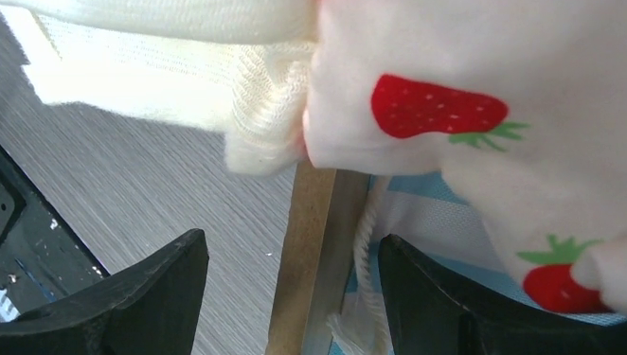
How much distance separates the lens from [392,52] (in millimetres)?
66

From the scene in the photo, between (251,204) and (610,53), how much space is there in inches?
8.86

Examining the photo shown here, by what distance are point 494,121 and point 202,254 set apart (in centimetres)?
10.9

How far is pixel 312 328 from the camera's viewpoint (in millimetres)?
123

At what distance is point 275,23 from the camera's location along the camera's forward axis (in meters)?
0.072

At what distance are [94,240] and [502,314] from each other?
320 millimetres

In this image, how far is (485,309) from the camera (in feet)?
0.259

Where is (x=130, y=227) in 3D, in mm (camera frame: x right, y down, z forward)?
(-138, 38, 302)

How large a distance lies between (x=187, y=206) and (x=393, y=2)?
24.5 centimetres

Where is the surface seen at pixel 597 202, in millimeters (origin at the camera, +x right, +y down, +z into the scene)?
(46, 4, 67)

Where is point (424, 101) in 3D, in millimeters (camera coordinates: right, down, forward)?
(18, -12, 68)

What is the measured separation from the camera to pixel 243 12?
0.230 ft

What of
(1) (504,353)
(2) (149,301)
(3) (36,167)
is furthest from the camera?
(3) (36,167)

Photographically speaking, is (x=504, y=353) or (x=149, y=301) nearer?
(x=504, y=353)

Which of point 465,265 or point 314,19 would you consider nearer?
point 314,19

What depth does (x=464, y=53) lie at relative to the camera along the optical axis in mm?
62

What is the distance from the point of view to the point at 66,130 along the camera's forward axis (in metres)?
0.313

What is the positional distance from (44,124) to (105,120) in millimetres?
65

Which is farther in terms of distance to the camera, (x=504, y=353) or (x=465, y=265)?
(x=465, y=265)

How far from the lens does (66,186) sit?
1.050 feet

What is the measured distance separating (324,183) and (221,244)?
0.583ft

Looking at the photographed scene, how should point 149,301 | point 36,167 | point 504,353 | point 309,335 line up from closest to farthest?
point 504,353 → point 149,301 → point 309,335 → point 36,167

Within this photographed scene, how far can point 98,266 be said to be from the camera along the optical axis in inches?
12.49
